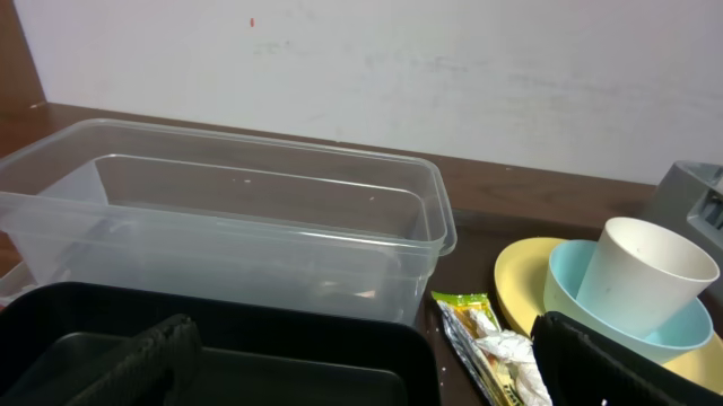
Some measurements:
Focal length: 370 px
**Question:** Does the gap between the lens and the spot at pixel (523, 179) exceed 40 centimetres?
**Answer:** yes

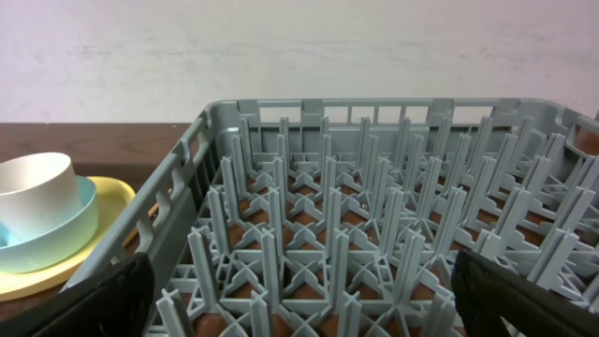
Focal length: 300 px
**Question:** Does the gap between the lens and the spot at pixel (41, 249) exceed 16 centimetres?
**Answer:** yes

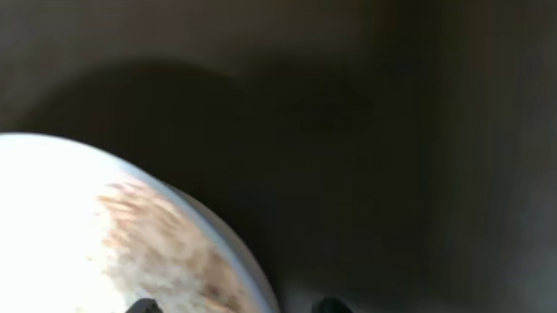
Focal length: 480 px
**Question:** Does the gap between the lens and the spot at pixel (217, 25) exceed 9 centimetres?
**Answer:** yes

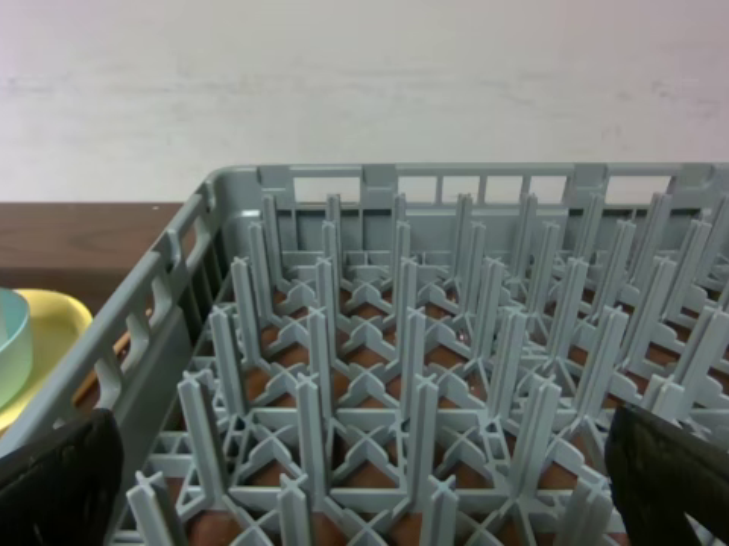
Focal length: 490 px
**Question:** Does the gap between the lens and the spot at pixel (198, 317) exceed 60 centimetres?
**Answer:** no

